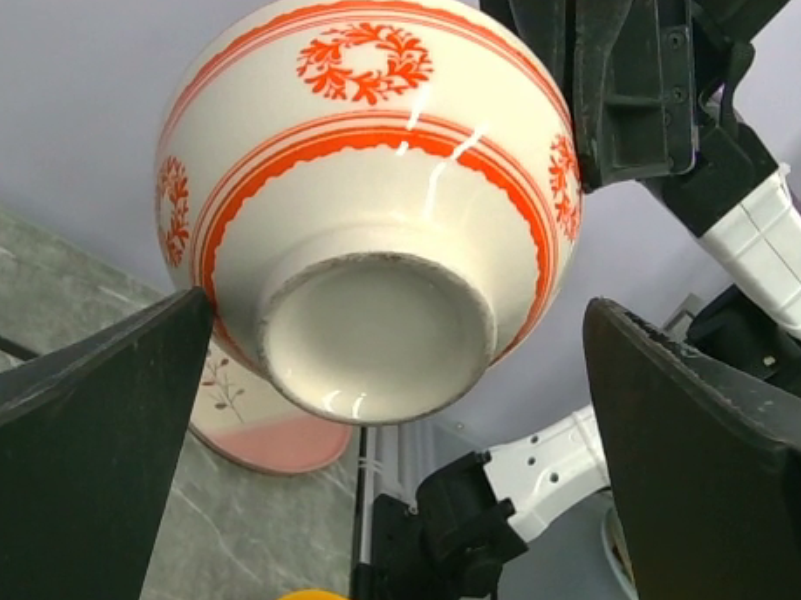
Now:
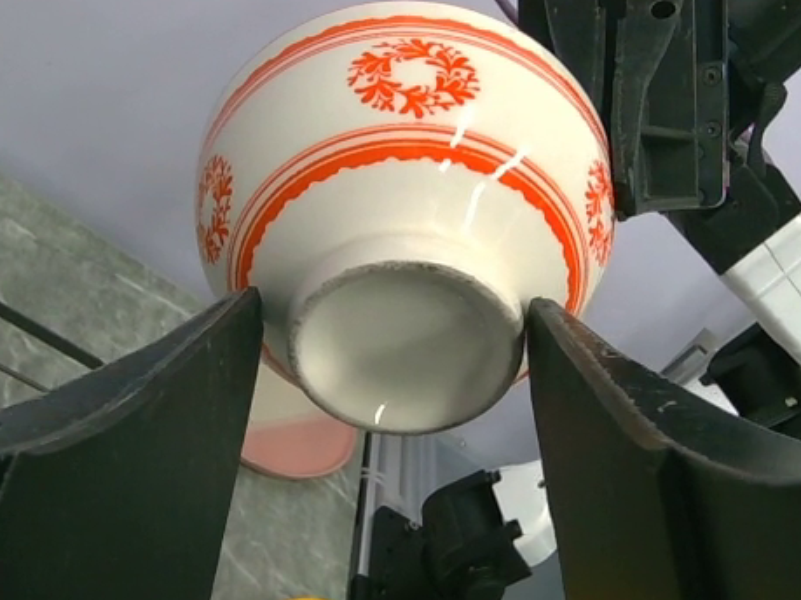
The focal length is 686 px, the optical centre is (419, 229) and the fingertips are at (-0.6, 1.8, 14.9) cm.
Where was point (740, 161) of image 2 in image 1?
[713, 122]
